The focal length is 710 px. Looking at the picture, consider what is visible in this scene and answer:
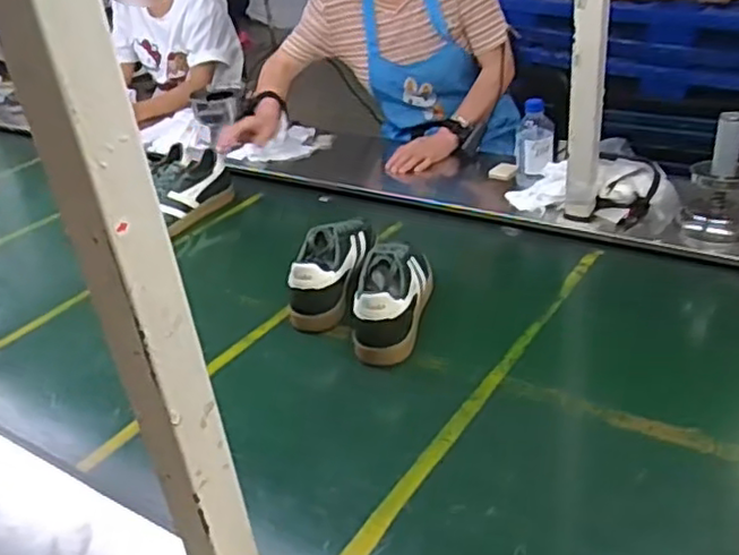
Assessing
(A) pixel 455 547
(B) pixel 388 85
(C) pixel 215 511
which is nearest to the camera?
(C) pixel 215 511

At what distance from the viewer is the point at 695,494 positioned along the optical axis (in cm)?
76.6

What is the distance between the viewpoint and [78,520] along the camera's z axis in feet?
2.56

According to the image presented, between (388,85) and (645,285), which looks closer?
(645,285)

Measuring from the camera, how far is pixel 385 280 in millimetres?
1070

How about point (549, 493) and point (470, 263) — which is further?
point (470, 263)

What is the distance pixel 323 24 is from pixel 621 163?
758mm

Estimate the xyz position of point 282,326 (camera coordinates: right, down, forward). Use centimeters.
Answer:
(-13.6, 7.7, 111.9)

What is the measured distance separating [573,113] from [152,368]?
0.93 meters

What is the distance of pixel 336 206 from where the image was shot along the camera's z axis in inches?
60.90

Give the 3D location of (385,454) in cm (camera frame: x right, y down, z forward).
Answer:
(2.0, 21.8, 87.7)

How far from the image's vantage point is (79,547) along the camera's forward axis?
0.74 meters

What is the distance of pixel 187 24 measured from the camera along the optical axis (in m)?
2.20

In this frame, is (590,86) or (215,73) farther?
(215,73)

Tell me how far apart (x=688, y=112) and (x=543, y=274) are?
1.21m

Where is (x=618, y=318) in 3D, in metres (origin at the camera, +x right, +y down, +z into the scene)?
(0.504, 0.084, 1.438)

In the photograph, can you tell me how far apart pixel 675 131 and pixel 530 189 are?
116.8cm

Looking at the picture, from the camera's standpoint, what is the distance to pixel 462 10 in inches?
62.04

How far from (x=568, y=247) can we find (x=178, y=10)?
149.2cm

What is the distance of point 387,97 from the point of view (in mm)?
1729

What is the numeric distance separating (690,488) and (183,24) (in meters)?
1.98

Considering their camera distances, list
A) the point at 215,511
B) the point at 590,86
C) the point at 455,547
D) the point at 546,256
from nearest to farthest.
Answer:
1. the point at 215,511
2. the point at 455,547
3. the point at 590,86
4. the point at 546,256

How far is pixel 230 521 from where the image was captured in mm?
558
